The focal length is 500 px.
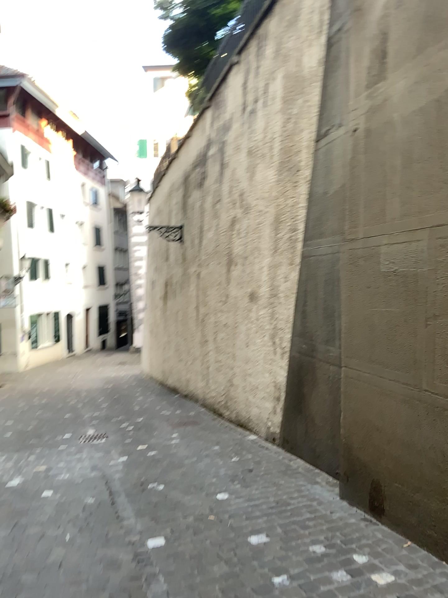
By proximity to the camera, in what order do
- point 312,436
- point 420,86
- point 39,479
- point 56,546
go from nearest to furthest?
1. point 420,86
2. point 56,546
3. point 312,436
4. point 39,479

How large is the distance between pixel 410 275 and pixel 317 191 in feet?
5.21

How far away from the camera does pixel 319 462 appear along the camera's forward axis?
416 cm

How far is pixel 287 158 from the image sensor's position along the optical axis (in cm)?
495

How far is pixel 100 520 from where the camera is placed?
11.9ft

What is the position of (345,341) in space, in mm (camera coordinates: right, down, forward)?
(844, 335, 3424)

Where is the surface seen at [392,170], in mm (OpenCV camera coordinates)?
(1000, -720, 2934)

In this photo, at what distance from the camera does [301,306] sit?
4.54 meters

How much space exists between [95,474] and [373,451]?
2828 mm

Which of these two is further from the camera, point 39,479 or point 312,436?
point 39,479

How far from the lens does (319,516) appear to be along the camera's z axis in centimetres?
334

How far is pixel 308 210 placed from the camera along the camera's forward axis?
439cm

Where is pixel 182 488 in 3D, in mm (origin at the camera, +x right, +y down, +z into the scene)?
(-346, 1651, 4188)

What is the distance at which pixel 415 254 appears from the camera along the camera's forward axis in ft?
8.96

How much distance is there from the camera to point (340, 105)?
3.62m

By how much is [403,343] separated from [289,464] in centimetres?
221

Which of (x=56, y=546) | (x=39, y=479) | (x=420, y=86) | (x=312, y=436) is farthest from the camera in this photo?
(x=39, y=479)

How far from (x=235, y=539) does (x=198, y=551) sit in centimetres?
25

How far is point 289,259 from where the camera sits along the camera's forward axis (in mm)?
4867

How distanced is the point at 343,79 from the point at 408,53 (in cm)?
81

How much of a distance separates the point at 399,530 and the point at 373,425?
0.61 metres
